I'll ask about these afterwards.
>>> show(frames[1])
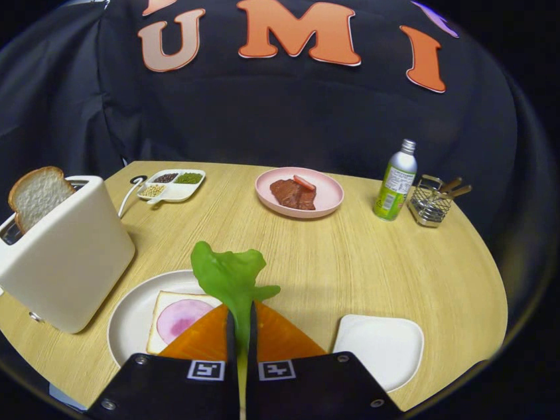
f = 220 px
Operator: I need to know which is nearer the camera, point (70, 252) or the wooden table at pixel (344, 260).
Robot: point (70, 252)
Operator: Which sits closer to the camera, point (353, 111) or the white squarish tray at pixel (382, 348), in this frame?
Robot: white squarish tray at pixel (382, 348)
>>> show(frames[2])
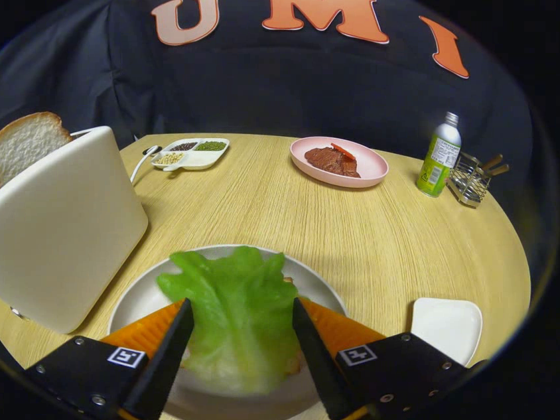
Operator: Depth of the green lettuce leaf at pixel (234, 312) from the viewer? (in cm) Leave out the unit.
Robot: 13.1
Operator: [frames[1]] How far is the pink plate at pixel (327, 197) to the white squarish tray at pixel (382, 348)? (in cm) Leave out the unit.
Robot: 40.1
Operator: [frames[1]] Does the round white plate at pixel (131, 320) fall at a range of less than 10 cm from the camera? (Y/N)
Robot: N
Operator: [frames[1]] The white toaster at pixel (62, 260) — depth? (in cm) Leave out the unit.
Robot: 14.3
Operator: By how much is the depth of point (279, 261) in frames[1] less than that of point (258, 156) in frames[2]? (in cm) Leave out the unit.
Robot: 12.8
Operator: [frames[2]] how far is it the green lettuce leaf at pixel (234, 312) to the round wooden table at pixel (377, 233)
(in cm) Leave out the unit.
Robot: 23.7
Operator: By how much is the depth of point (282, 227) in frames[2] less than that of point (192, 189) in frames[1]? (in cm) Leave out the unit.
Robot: 19.8
